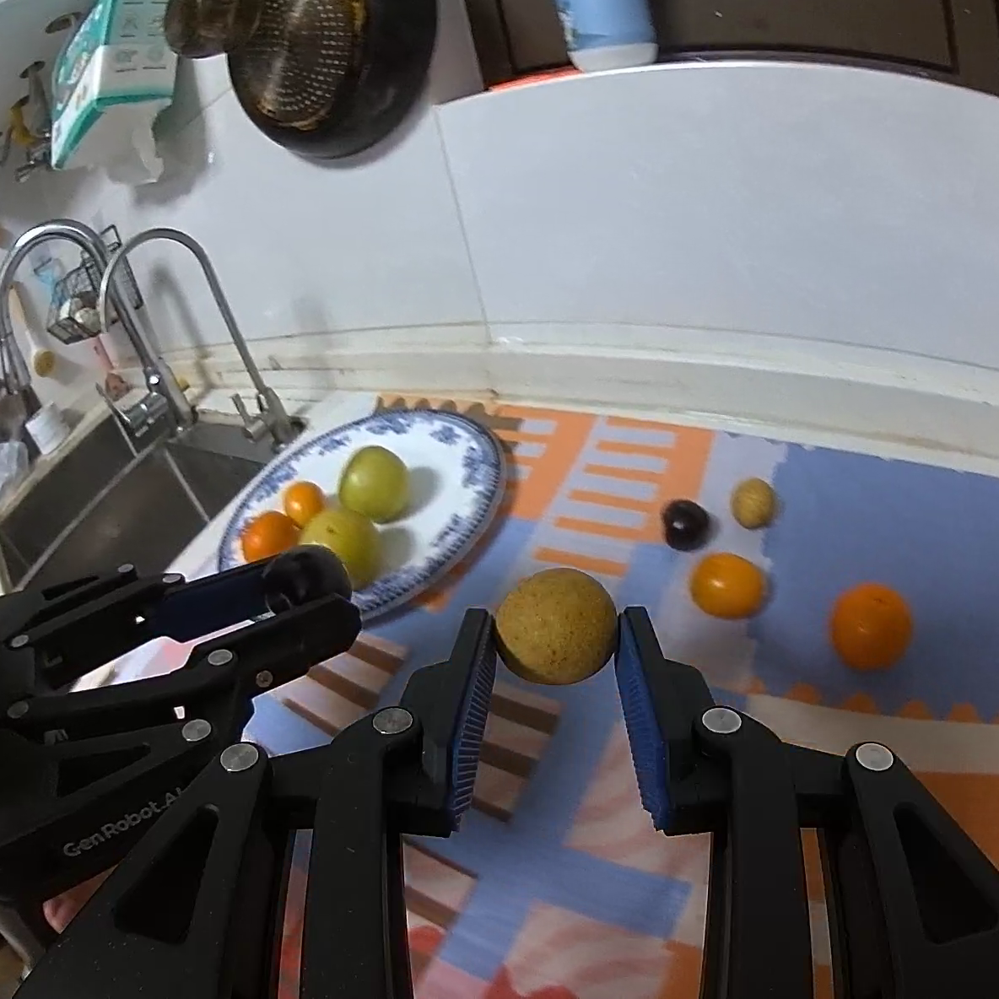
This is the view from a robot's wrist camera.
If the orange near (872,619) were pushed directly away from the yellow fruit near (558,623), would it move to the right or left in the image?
right
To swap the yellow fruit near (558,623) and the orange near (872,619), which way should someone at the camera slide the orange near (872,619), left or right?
left
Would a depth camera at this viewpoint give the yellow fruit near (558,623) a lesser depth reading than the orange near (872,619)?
yes
